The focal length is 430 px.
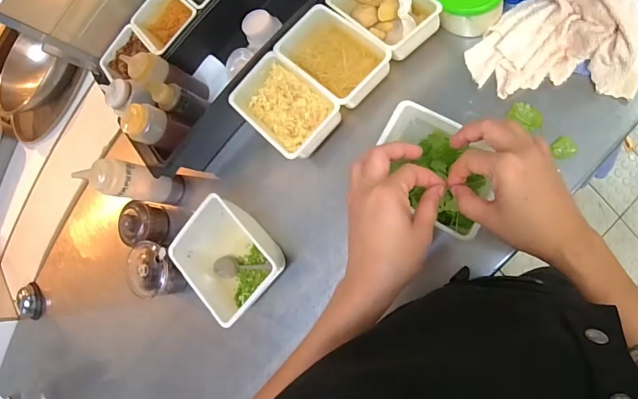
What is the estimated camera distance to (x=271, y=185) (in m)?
0.580

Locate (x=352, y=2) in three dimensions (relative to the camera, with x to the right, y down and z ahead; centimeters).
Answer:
(3.9, -27.2, 54.4)

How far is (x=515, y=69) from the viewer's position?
47.6cm

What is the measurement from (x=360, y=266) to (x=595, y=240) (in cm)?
19.1

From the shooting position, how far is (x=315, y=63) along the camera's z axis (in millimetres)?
551

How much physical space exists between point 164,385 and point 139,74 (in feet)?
1.594

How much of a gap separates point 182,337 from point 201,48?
0.484m

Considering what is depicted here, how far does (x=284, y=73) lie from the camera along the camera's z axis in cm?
55.6

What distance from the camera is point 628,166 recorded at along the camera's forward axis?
1.123 m

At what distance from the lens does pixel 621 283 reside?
0.273 metres

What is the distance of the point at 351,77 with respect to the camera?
53.4 cm

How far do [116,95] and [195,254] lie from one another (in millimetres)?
253

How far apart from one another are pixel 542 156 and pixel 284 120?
348 mm

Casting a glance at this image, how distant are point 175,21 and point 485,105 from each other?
52.6 cm

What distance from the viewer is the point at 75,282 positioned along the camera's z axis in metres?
0.756

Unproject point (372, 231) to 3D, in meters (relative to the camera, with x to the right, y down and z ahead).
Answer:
(0.041, 0.025, 0.331)

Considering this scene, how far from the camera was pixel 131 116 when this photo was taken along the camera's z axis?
0.508m

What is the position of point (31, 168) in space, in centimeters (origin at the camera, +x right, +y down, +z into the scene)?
(-70.9, -10.1, 88.2)
